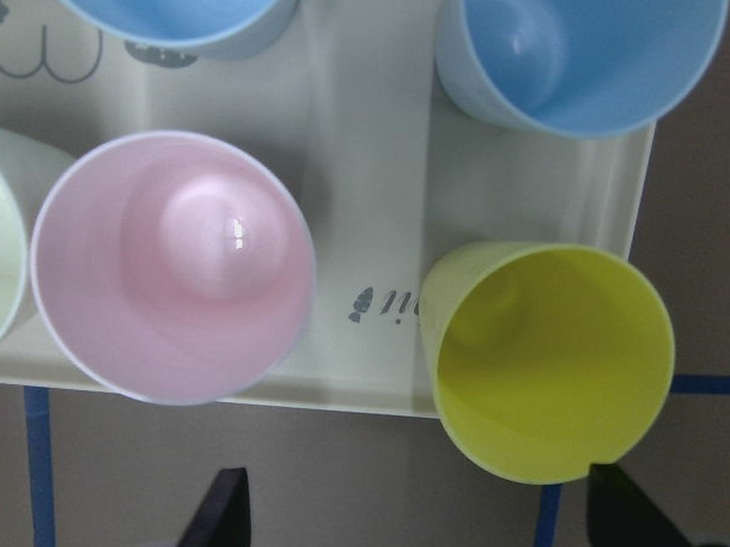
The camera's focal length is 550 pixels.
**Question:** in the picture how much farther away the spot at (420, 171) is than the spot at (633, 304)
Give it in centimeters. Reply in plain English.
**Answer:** Relative to the spot at (633, 304), the spot at (420, 171) is further back by 6.1 cm.

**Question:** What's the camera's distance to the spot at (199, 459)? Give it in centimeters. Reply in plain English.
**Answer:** The distance from the camera to the spot at (199, 459) is 25.4 cm.

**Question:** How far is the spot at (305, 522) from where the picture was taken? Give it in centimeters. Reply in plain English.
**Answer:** Along the camera's viewing axis, the spot at (305, 522) is 26.5 cm out.

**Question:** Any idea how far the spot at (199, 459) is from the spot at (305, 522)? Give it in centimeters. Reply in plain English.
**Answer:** The vector from the spot at (199, 459) to the spot at (305, 522) has a length of 5.9 cm.

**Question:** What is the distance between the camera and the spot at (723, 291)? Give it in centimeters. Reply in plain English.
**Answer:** Along the camera's viewing axis, the spot at (723, 291) is 25.9 cm out.

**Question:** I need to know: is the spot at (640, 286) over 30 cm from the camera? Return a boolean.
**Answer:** False

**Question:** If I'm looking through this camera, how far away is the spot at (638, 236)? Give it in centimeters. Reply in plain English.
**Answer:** The range from the camera to the spot at (638, 236) is 25.1 cm.

